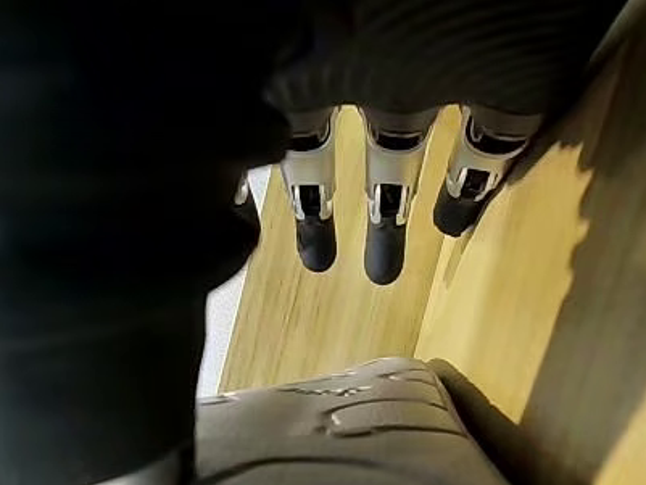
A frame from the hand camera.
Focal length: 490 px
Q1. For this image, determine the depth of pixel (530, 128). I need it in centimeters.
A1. 11.0

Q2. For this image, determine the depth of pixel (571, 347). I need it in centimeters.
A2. 7.7

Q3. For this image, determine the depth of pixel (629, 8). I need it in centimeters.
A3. 9.6

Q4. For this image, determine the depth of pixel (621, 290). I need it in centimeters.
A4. 6.8

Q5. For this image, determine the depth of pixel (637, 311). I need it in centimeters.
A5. 6.3

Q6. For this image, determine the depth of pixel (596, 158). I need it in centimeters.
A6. 8.8

